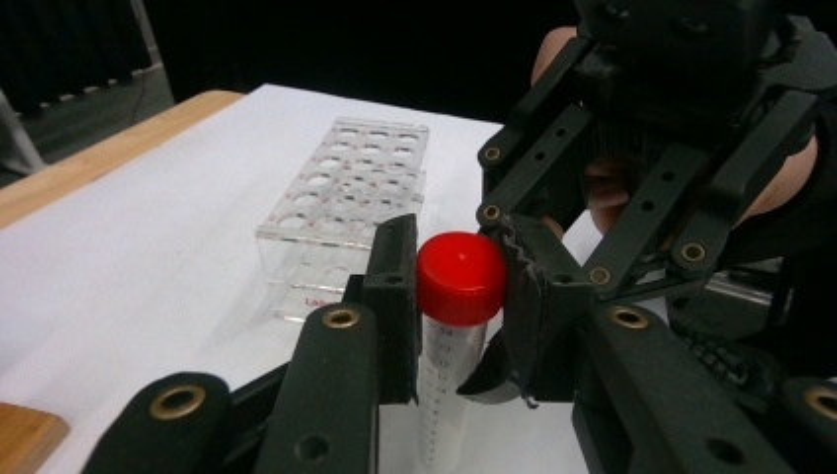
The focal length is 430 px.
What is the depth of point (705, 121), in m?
0.12
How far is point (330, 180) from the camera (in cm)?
28.5
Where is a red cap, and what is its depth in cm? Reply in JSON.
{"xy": [460, 269], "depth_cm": 10.0}
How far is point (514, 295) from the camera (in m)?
0.09
